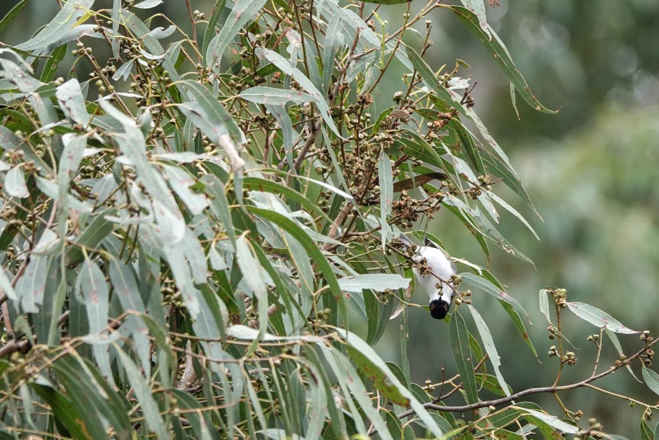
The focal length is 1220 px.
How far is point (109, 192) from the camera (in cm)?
122.4
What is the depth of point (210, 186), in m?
1.144
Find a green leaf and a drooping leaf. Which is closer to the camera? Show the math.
Green leaf: pixel (311, 253), depth ≈ 122.7 cm
Drooping leaf: pixel (499, 56), depth ≈ 146.8 cm
Compare the depths: 122.7 < 146.8
Answer: green leaf
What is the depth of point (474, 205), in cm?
147.2
